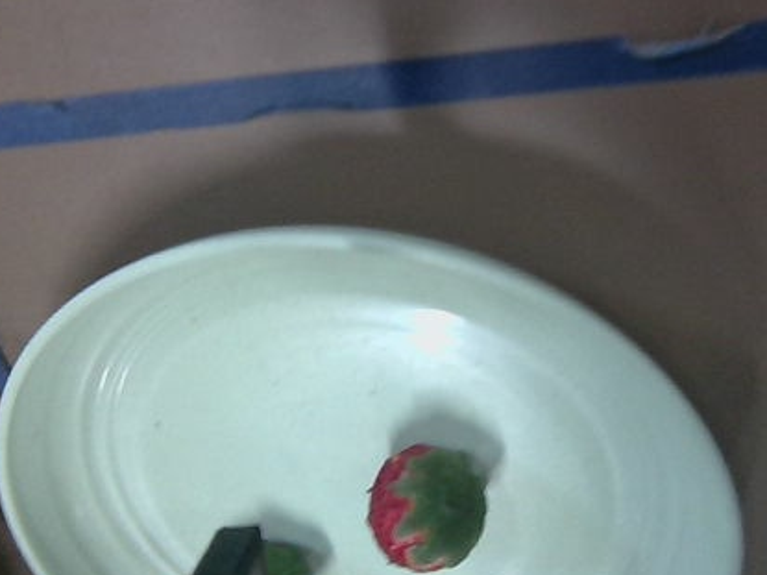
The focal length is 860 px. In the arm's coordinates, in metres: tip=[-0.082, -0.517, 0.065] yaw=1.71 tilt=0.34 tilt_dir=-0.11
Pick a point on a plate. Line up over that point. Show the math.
Plate: at (237, 379)
Where the gripper would land: (531, 372)
Offset right in the picture ≈ -0.076 m
Offset up in the picture ≈ -0.010 m
Picture right, in the arm's axes = (cos(yaw), sin(yaw)) = (cos(1.71), sin(1.71)) = (-0.139, 0.990)
Picture up, in the arm's axes = (-sin(yaw), cos(yaw)) = (-0.990, -0.139)
Move = offset right × picture right + offset up × picture up = -0.076 × (-0.139, 0.990) + (-0.010) × (-0.990, -0.139) = (0.020, -0.074) m
Goal = tip + move = (-0.082, -0.517) + (0.020, -0.074) = (-0.062, -0.591) m
Length of the move = √(0.020² + (-0.074)²) = 0.077 m
Lined up to begin with (within 0.02 m)? 0.077 ≥ 0.02, so no
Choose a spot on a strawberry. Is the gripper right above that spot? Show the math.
Strawberry: at (427, 511)
Where the gripper would land: (531, 372)
Offset right in the picture ≈ -0.025 m
Offset up in the picture ≈ -0.032 m
Picture right, in the arm's axes = (cos(yaw), sin(yaw)) = (cos(1.71), sin(1.71)) = (-0.139, 0.990)
Picture up, in the arm's axes = (-sin(yaw), cos(yaw)) = (-0.990, -0.139)
Move = offset right × picture right + offset up × picture up = -0.025 × (-0.139, 0.990) + (-0.032) × (-0.990, -0.139) = (0.035, -0.020) m
Goal = tip + move = (-0.082, -0.517) + (0.035, -0.020) = (-0.047, -0.537) m
Length of the move = √(0.035² + (-0.020)²) = 0.040 m
Lined up (within 0.02 m)? 0.040 ≥ 0.02, so no
